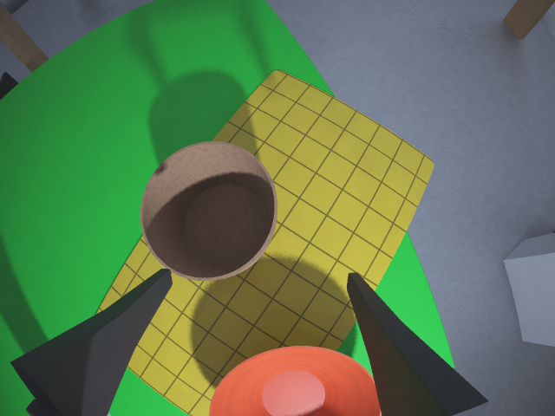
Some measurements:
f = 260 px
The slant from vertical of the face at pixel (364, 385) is 32°.
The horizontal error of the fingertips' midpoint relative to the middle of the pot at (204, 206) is 6.8 cm.
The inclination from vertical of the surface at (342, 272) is 90°.
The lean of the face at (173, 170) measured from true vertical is 2°.
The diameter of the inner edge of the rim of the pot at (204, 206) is 10.6 cm.
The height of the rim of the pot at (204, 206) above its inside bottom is 8.4 cm.
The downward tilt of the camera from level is 76°.
